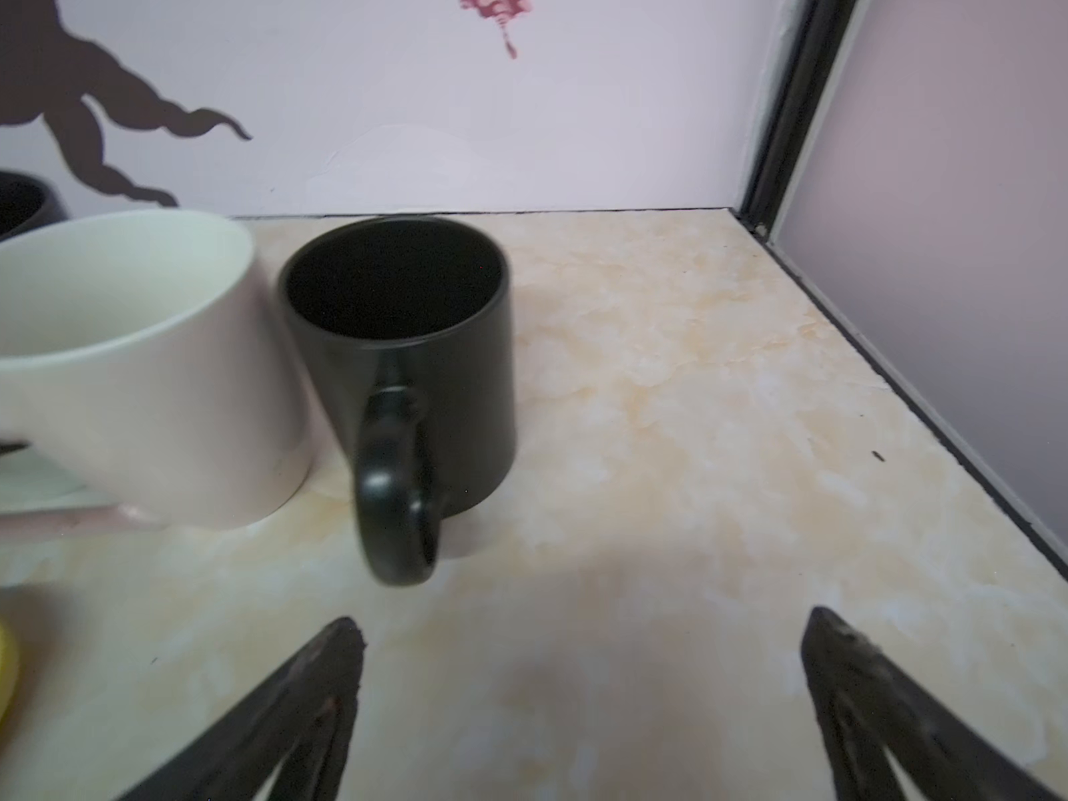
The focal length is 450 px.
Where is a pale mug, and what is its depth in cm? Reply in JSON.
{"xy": [133, 374], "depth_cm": 12.7}
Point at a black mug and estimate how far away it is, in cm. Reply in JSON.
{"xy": [407, 360], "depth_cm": 14.2}
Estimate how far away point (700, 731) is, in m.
0.155
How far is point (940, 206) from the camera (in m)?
0.319
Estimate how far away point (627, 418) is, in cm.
25.1
